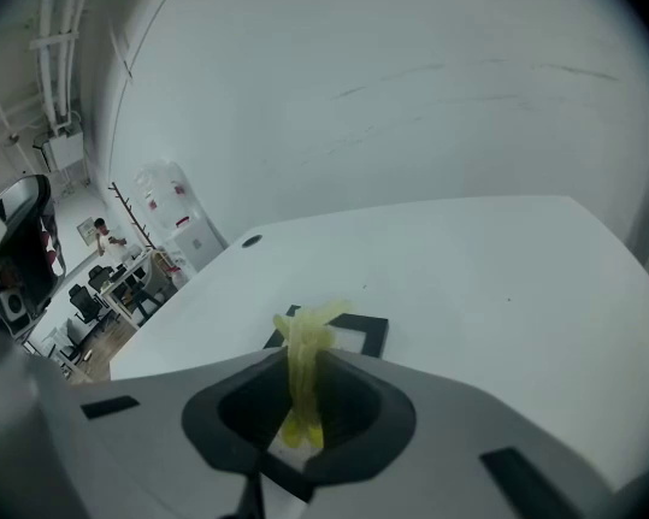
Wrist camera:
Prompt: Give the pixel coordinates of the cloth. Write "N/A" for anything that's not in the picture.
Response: (304, 369)

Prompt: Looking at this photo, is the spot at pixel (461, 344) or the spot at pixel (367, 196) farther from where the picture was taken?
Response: the spot at pixel (367, 196)

